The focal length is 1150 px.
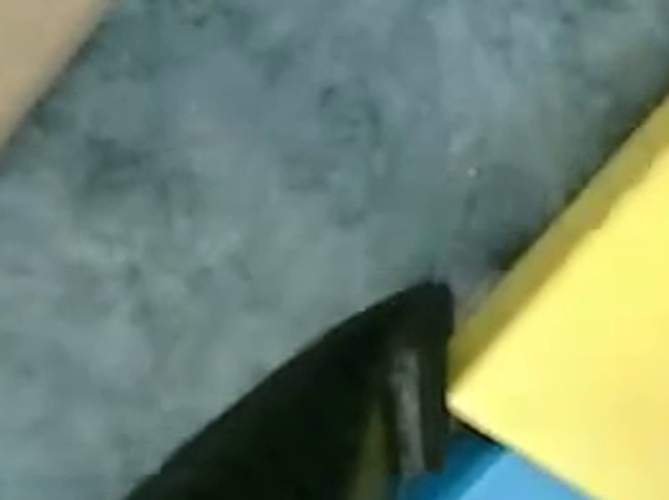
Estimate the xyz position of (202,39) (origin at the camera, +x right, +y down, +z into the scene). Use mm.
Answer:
(-13, -21, 116)

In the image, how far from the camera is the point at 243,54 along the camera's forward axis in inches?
4.55

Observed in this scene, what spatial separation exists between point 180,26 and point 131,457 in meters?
0.052

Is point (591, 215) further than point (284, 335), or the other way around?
point (284, 335)

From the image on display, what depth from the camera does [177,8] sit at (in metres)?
0.114

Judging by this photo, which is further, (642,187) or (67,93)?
(67,93)

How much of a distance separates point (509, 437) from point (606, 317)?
0.015 metres

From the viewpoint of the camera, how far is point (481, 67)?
0.112 meters

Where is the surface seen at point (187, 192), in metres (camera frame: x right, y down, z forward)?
(-0.015, -0.006, 0.124)

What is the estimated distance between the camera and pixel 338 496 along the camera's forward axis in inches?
3.82

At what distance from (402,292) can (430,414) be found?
0.014 metres

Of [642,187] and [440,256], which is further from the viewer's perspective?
[440,256]

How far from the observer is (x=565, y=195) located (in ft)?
0.385

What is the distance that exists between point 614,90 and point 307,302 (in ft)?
0.133

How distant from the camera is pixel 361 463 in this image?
101 millimetres

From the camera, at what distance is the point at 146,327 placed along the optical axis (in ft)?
0.435

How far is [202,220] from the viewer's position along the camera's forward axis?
12.5 cm

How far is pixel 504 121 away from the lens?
115mm

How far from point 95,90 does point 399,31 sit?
31mm

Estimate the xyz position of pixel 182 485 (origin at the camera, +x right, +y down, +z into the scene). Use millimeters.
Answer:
(-11, 18, 97)
